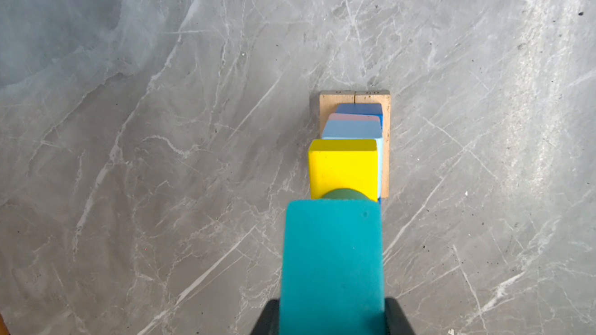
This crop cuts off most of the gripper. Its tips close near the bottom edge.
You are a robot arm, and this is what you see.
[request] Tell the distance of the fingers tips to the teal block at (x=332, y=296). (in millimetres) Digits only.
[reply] 14
